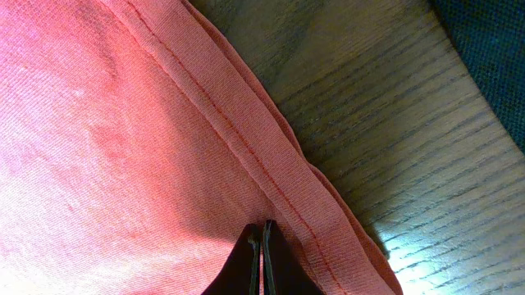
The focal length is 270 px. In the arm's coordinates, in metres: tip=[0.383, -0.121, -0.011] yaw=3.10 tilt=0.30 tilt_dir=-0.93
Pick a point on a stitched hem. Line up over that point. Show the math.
Stitched hem: at (271, 184)
Going straight down, the gripper lands at: (259, 244)
Gap right in the picture ≈ 0.005 m
Gap up in the picture ≈ 0.024 m
Picture right, in the arm's axes = (cos(yaw), sin(yaw)) = (cos(3.10), sin(3.10)) = (-0.999, 0.042)
Picture up, in the arm's axes = (-sin(yaw), cos(yaw)) = (-0.042, -0.999)
Move = gap right × picture right + gap up × picture up = 0.005 × (-0.999, 0.042) + 0.024 × (-0.042, -0.999) = (-0.006, -0.024) m
New position = tip + move = (0.383, -0.121) + (-0.006, -0.024) = (0.377, -0.145) m
Distance to move = √((-0.006)² + (-0.024)²) = 0.025 m
Lined up to begin with (within 0.02 m)? 0.025 ≥ 0.02, so no
